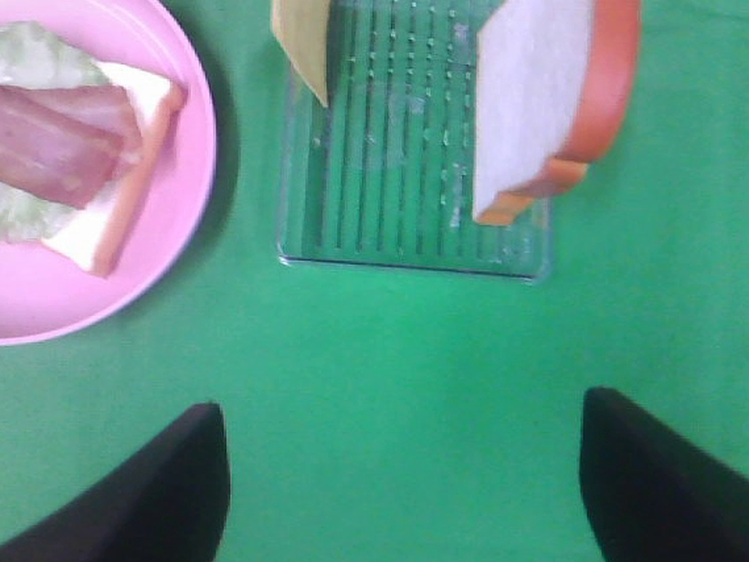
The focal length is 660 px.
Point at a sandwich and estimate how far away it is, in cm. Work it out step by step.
Pixel: (71, 127)
Edges: (5, 242), (83, 53)
Apparent size = √((83 − 5)² + (242 − 53)²) = 204 px
Actual size ≈ 10.5 cm
Distance = focal length × actual size ÷ apparent size = 660 × 10.5 ÷ 204 = 34.0 cm
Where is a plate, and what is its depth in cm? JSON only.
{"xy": [33, 295], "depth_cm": 34.2}
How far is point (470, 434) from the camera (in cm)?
34.4
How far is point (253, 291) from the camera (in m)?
0.35
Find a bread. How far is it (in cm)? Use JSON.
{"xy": [557, 48], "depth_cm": 26.1}
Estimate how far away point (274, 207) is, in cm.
35.9
